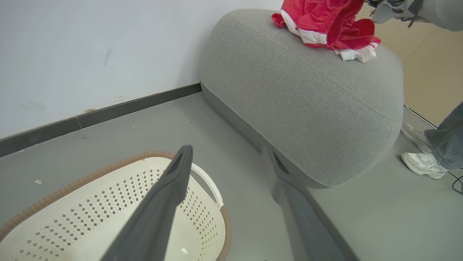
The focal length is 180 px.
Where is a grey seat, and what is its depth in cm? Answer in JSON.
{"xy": [307, 101], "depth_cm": 39.4}
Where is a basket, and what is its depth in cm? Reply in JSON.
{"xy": [90, 224], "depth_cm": 31.5}
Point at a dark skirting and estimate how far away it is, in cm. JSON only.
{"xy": [109, 112], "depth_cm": 51.0}
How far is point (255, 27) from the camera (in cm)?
44.1
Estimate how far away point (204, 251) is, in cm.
32.8
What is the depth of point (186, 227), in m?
0.38
